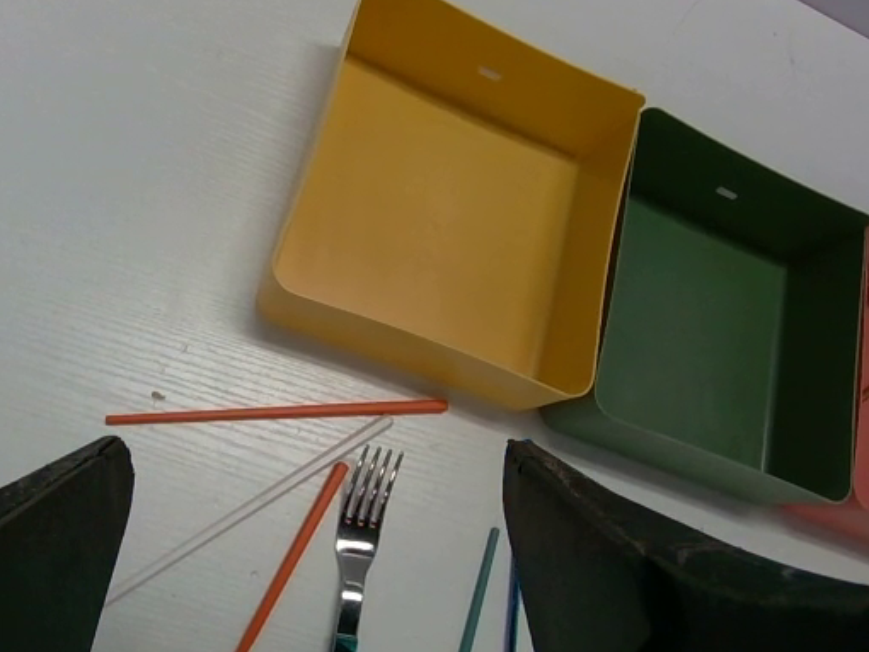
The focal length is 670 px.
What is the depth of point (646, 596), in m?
0.079
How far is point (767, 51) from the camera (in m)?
0.540
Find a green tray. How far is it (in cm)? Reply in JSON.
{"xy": [728, 368], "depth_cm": 46.0}
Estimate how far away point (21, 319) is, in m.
0.339
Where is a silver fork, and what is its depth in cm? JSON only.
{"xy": [372, 482], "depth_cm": 37.2}
